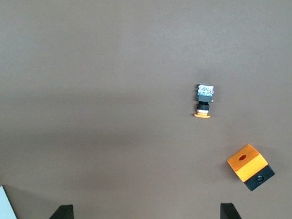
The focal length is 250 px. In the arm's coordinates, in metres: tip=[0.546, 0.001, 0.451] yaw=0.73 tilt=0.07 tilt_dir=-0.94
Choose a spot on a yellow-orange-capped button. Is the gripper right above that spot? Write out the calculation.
Yellow-orange-capped button: at (203, 101)
Going straight down, the gripper lands at: (158, 106)
Error right in the picture ~ 0.105 m
Error up in the picture ~ 0.014 m
Picture right, in the arm's axes = (cos(yaw), sin(yaw)) = (cos(0.73), sin(0.73)) = (0.745, 0.667)
Picture up, in the arm's axes = (-sin(yaw), cos(yaw)) = (-0.667, 0.745)
Move = error right * picture right + error up * picture up = 0.105 * (0.745, 0.667) + 0.014 * (-0.667, 0.745) = (0.069, 0.080) m
New position = tip + move = (0.546, 0.001) + (0.069, 0.080) = (0.615, 0.081) m
Length of the move = sqrt(0.069**2 + 0.080**2) = 0.106 m
Lined up (within 0.02 m)? 0.106 >= 0.02, so no
